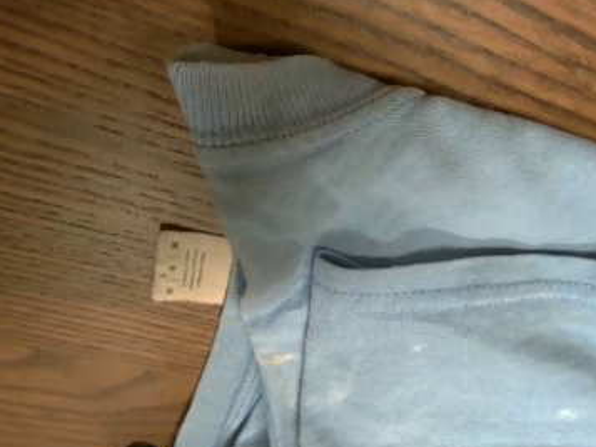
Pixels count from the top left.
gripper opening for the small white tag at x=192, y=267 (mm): 23
